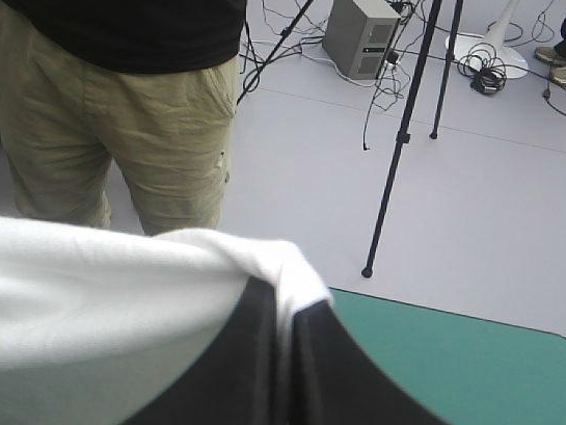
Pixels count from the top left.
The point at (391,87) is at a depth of 2261 mm.
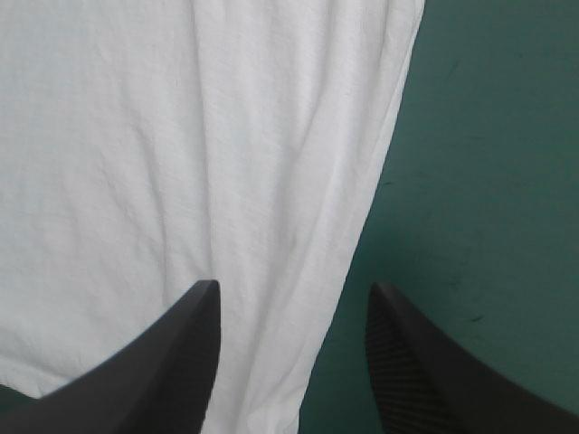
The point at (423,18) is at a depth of 273 mm.
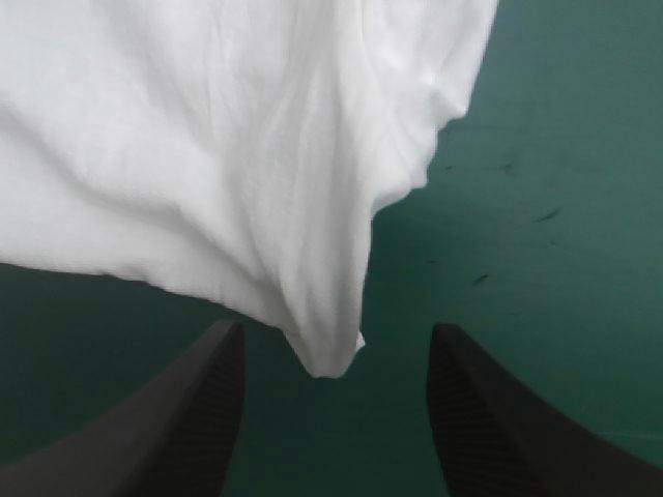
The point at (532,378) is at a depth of 186 mm.
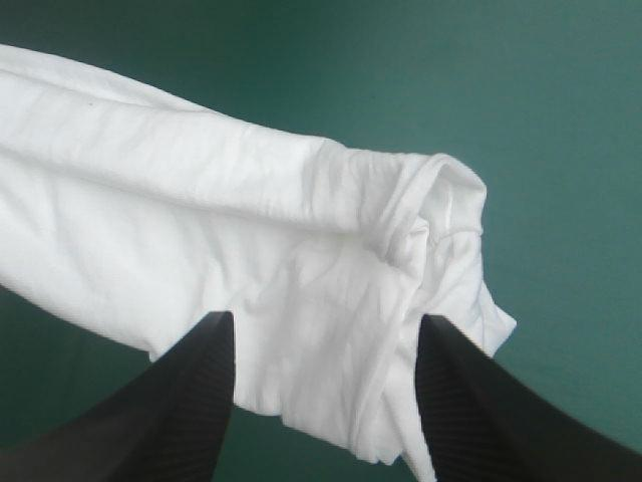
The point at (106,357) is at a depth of 273 mm.
